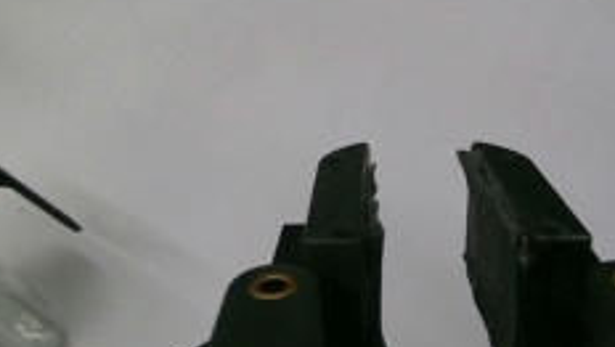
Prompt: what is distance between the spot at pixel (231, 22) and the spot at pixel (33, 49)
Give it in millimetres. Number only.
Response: 136

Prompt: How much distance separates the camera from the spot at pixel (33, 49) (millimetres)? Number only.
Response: 403

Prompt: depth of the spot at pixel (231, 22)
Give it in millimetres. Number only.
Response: 380

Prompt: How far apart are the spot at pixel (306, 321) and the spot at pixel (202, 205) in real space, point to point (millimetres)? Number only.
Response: 234

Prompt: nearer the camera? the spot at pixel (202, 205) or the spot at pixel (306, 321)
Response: spot at pixel (306, 321)

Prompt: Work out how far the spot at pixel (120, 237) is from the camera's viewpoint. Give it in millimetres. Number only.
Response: 291

